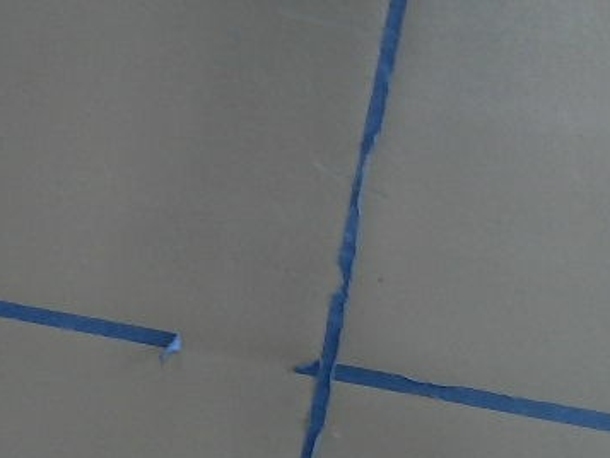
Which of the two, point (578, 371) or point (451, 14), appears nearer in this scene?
point (578, 371)

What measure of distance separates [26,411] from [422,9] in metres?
0.338

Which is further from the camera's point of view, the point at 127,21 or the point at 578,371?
the point at 127,21

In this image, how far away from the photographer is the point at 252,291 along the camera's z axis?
0.466m

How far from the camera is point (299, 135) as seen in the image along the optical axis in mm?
474

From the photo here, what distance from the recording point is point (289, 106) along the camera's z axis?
0.477 meters

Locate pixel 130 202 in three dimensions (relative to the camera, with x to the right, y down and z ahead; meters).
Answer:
(-0.106, -0.016, 0.483)

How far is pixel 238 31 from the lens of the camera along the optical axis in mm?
487

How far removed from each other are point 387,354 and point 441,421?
0.159ft

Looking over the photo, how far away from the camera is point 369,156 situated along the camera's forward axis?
467mm

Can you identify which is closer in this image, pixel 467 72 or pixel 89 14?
pixel 467 72

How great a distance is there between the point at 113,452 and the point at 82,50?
0.811 feet

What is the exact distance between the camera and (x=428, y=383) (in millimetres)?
446

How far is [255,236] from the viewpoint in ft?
1.541

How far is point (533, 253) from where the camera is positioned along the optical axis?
1.468 ft

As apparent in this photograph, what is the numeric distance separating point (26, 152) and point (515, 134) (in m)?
0.295

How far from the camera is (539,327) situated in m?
0.442

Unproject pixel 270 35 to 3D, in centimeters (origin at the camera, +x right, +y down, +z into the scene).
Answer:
(-2.1, -11.5, 48.4)

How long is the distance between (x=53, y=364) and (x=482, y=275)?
26.2 centimetres

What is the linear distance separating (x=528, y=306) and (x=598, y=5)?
0.175m

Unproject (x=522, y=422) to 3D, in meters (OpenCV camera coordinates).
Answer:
(0.122, 0.109, 0.436)

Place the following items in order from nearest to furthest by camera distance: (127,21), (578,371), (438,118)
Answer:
(578,371) → (438,118) → (127,21)

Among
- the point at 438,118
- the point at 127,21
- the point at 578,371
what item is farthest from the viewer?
the point at 127,21
